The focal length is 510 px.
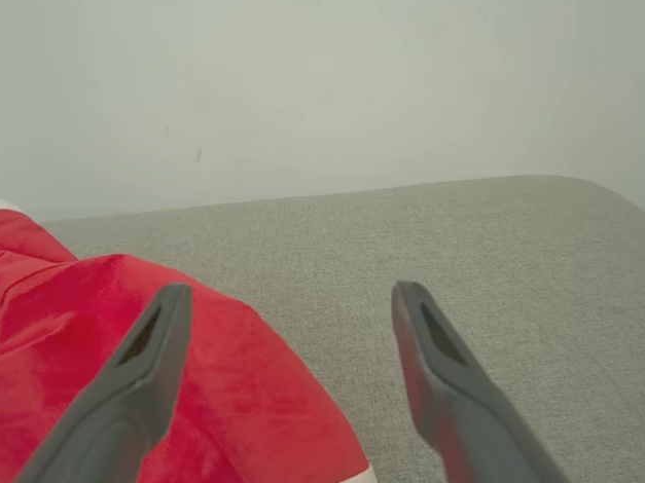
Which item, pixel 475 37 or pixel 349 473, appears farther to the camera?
pixel 475 37

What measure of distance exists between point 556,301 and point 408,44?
362 millimetres

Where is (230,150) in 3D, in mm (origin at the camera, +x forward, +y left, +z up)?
(612, 112, 111)

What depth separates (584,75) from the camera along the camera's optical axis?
0.609 metres

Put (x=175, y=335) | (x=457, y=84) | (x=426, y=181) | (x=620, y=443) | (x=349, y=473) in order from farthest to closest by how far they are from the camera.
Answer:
(x=426, y=181) → (x=457, y=84) → (x=620, y=443) → (x=349, y=473) → (x=175, y=335)

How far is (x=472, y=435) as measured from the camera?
0.240 ft

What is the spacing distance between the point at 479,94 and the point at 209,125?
1.066 ft

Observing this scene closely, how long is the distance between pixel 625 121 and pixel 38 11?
70.3 centimetres

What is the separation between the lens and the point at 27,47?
0.528 m

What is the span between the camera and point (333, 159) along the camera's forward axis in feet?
2.072

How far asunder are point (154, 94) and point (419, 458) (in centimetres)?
48.9

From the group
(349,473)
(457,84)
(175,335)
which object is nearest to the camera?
(175,335)

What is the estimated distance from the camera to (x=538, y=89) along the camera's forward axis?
0.613 m

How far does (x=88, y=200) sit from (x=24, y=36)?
19.9 cm

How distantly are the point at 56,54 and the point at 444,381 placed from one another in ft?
1.952

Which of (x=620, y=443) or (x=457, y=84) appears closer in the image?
(x=620, y=443)

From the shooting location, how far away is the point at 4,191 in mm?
603

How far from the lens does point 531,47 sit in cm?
58.6

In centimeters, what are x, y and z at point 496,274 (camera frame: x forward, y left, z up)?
(34.9, -11.9, -2.3)

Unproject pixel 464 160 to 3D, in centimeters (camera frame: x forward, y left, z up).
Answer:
(65.2, -18.1, 10.4)

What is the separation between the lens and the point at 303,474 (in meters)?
0.178

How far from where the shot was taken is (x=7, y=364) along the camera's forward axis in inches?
8.08

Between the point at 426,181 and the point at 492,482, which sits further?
the point at 426,181
